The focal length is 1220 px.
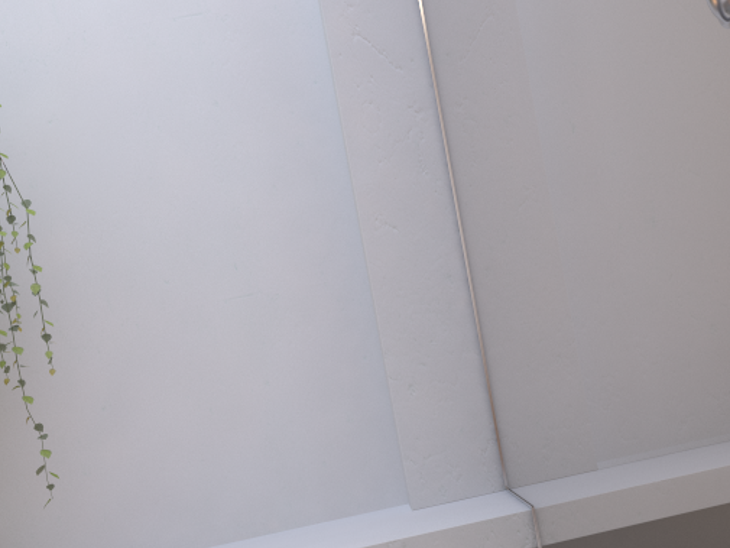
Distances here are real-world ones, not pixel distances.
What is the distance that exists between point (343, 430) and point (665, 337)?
2334mm

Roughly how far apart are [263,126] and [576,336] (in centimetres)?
193

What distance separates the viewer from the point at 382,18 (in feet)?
12.3

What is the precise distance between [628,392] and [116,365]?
90.3 inches

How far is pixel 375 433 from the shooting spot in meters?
3.86

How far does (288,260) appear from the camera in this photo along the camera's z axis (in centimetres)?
389

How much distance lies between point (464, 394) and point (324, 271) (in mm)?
603

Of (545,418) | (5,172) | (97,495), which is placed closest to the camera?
(545,418)

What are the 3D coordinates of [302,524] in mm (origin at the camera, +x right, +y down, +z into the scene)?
(-174, 779, 3832)

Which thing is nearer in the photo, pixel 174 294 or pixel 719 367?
pixel 719 367

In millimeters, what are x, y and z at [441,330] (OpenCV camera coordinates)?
(236, 171, 3695)

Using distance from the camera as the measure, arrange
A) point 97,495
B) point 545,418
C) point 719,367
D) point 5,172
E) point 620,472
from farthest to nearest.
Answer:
1. point 97,495
2. point 5,172
3. point 545,418
4. point 620,472
5. point 719,367

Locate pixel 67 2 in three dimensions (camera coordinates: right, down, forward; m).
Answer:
(-0.89, -0.81, 3.93)

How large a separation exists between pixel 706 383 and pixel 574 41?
0.65m

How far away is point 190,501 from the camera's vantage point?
3.83 m

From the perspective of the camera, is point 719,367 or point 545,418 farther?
point 545,418

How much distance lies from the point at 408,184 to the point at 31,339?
1.21 m

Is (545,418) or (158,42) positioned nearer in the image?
(545,418)

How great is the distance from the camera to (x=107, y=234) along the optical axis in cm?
389

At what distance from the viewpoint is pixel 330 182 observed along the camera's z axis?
12.8ft

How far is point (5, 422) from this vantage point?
3836 millimetres

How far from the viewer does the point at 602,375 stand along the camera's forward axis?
6.71 ft

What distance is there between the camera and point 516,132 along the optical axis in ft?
8.15
